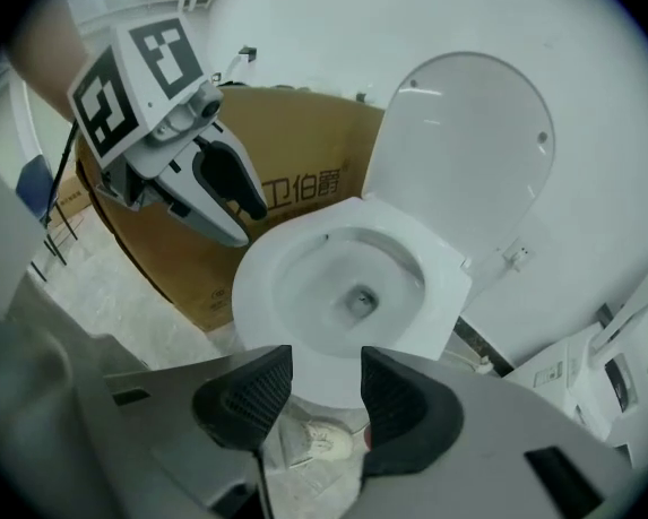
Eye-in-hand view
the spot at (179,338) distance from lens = 50.2 cm
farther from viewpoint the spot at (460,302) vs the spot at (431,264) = The spot at (431,264)
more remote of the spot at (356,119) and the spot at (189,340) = The spot at (189,340)
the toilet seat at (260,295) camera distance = 24.0 cm
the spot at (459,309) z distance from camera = 25.1 cm
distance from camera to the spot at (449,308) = 25.2 cm
